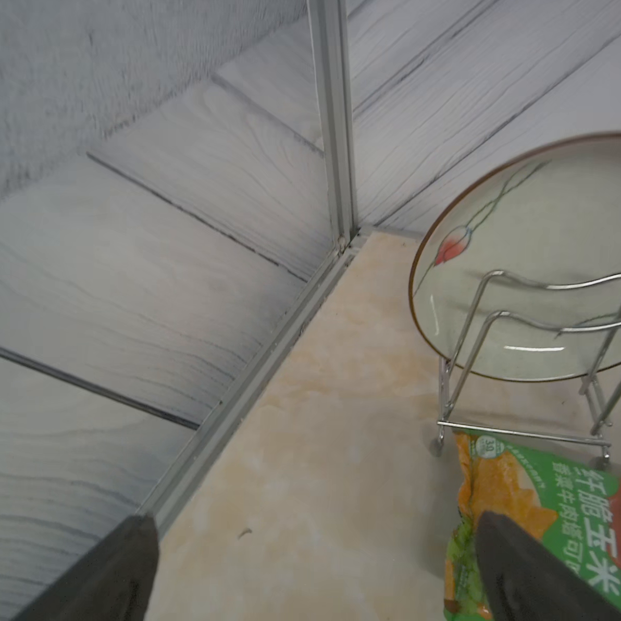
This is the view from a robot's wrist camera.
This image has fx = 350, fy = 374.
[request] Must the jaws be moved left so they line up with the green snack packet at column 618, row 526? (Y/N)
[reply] N
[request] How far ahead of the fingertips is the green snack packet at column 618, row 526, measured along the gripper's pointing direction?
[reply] 0.073 m
